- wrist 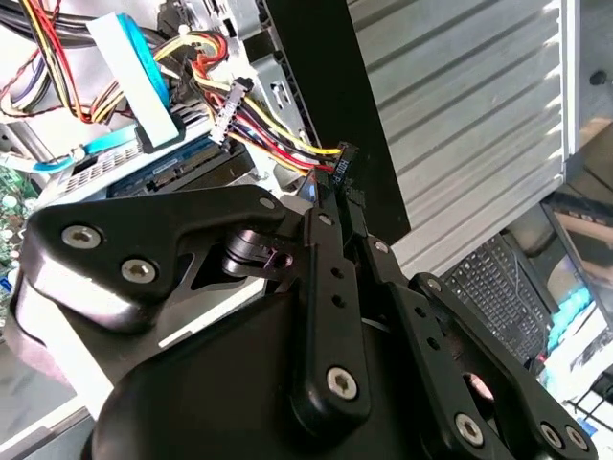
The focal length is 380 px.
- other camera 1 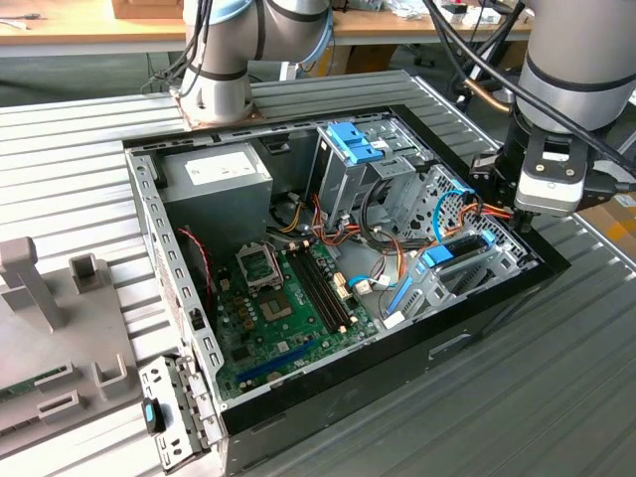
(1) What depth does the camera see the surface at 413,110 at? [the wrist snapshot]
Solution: That's 409 millimeters.
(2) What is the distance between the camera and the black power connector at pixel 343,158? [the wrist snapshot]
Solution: Approximately 152 millimeters.
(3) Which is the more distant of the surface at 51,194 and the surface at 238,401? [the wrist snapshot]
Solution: The surface at 51,194 sits farther back.
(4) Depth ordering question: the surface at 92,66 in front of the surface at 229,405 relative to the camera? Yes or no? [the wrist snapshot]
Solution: no
